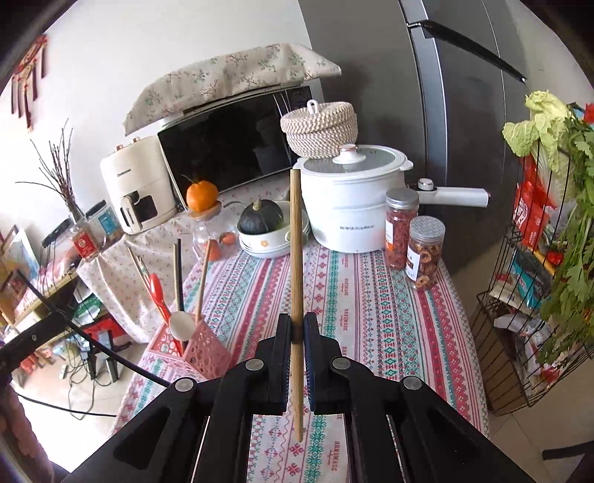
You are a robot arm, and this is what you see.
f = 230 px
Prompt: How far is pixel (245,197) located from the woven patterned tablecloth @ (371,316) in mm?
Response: 516

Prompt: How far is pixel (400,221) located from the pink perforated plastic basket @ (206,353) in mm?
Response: 355

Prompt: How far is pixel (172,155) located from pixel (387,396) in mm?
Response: 651

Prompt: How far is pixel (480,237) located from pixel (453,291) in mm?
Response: 562

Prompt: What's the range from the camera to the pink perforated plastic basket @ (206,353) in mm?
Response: 283

